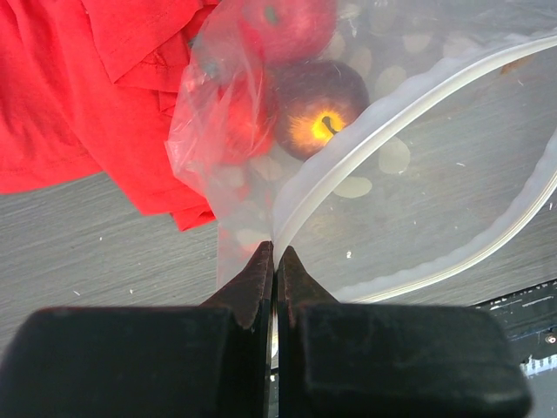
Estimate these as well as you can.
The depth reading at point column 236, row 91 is 271 millimetres.
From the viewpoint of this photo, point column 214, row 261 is 365 millimetres away.
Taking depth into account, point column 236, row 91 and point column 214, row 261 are 179 millimetres apart.
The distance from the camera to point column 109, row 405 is 29 millimetres.
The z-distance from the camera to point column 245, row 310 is 78 millimetres.
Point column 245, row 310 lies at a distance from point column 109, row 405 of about 49 millimetres.
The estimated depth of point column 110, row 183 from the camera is 332 millimetres.
